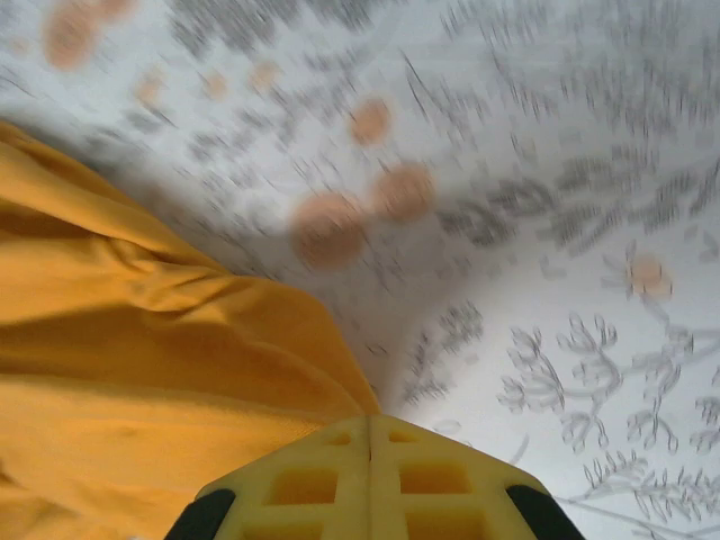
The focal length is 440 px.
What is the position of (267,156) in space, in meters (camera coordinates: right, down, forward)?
(-0.049, -0.058, 0.225)

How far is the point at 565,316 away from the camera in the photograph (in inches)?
7.01

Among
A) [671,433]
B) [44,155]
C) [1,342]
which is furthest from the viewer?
[44,155]

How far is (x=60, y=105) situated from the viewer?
273mm

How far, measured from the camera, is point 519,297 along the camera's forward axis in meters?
0.18

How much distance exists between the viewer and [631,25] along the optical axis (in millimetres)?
176

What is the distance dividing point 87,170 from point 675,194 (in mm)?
293

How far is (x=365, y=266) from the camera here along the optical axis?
0.674 ft

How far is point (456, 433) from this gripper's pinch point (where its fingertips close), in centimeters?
10.9

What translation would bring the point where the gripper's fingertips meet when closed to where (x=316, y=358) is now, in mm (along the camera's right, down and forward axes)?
(-21, 2, 92)

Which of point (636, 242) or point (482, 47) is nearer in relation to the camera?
point (636, 242)

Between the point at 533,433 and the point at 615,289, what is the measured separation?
0.07 m

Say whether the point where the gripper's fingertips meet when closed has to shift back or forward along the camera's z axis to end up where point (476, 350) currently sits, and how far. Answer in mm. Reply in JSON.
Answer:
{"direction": "forward", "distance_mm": 95}

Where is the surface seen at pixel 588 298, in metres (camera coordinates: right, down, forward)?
(0.091, 0.012, 0.176)

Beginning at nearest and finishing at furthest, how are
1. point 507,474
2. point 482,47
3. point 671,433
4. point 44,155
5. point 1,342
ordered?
1. point 507,474
2. point 671,433
3. point 482,47
4. point 1,342
5. point 44,155

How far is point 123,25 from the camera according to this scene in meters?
0.26

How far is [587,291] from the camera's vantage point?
0.577 feet

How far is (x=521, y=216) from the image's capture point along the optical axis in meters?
0.18

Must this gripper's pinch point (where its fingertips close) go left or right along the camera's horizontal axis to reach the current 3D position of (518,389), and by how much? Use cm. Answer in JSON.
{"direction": "right", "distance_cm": 6.3}

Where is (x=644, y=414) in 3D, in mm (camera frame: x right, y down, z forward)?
(108, 56, 167)

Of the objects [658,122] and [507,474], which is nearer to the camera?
[507,474]

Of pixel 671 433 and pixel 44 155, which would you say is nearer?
pixel 671 433

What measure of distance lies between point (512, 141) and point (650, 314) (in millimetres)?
89

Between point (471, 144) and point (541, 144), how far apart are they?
29 millimetres

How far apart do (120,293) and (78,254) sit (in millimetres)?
31

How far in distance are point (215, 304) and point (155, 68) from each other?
150mm

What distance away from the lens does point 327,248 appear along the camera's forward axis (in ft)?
0.69
